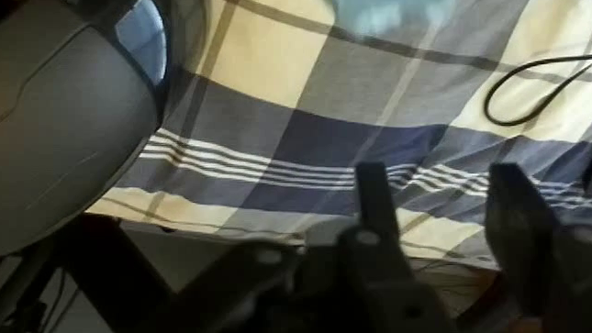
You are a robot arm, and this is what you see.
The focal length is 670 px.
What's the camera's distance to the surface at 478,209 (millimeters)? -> About 744 mm from the camera.
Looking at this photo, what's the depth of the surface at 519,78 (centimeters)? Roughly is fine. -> The depth is 59 cm.
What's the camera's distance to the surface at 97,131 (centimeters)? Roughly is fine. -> 43 cm or so.
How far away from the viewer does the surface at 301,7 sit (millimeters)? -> It's roughly 508 mm from the lens.
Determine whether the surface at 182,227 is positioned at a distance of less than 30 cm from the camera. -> No
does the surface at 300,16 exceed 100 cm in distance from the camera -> No
